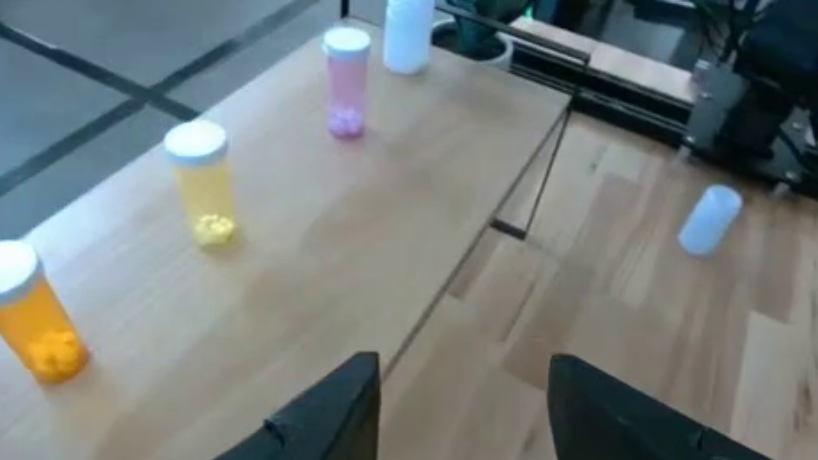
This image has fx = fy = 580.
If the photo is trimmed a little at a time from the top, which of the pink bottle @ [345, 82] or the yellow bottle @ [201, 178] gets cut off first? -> the pink bottle
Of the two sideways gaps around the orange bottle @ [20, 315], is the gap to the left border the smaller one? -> yes
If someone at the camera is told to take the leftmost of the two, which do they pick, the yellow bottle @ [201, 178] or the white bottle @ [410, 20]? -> the yellow bottle
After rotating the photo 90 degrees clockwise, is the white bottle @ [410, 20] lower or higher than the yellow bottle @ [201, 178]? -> lower
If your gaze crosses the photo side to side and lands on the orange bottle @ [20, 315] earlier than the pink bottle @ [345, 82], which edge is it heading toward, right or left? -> right
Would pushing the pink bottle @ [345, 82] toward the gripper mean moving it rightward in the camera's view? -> yes
